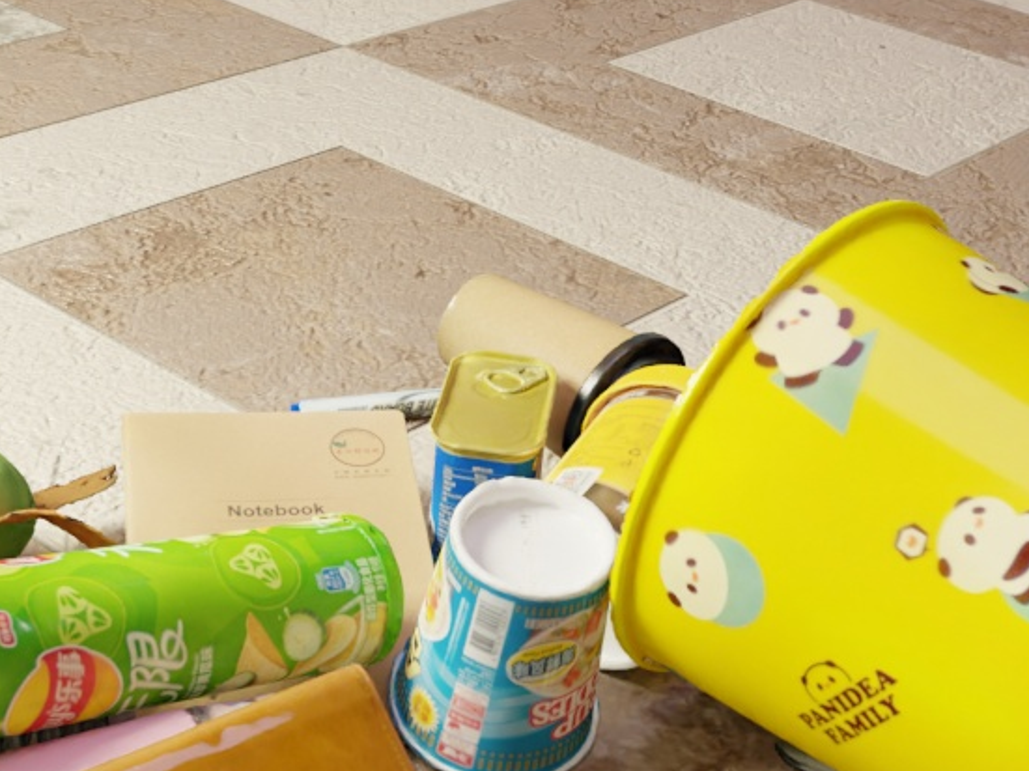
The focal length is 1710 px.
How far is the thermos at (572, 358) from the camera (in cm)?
95.7
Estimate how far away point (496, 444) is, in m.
0.854
